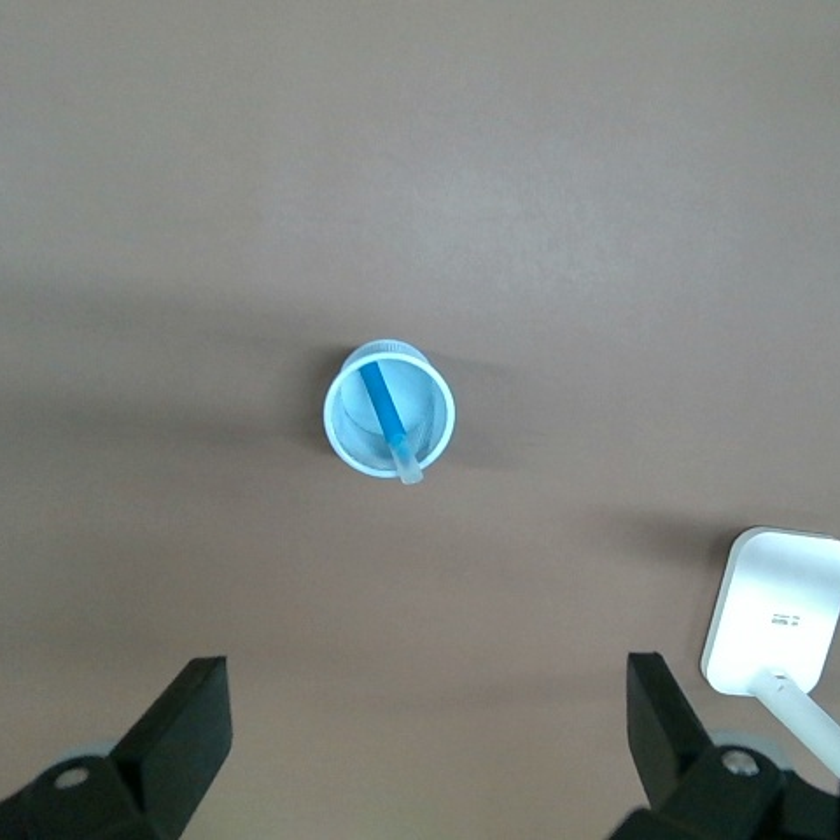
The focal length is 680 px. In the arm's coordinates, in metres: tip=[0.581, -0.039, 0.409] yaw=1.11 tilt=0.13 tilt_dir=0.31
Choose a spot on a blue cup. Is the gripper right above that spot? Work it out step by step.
Blue cup: pixel (391, 410)
Going straight down, the gripper lands at: (410, 394)
Gap right in the image ≈ -0.014 m
Gap up in the image ≈ -0.003 m
Image right, in the arm's axes = (cos(yaw), sin(yaw)) = (cos(1.11), sin(1.11)) = (0.445, 0.896)
Image up, in the arm's axes = (-sin(yaw), cos(yaw)) = (-0.896, 0.445)
Move = gap right × image right + gap up × image up = -0.014 × (0.445, 0.896) + (-0.003) × (-0.896, 0.445) = (-0.004, -0.014) m
New position = tip + move = (0.581, -0.039) + (-0.004, -0.014) = (0.577, -0.053) m
Length of the move = √((-0.004)² + (-0.014)²) = 0.015 m
Lined up (within 0.02 m)? 0.015 < 0.02, so yes
